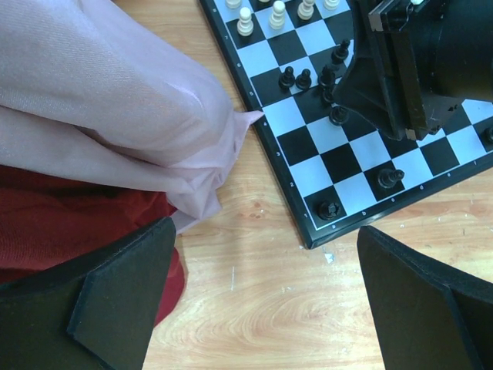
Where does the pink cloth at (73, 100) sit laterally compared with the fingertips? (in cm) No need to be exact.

5 cm to the left

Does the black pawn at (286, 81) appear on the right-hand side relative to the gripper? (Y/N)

Y

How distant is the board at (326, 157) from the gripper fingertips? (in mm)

186 mm

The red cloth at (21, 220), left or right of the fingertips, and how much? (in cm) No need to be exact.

8 cm to the left

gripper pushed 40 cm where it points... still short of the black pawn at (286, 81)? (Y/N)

N

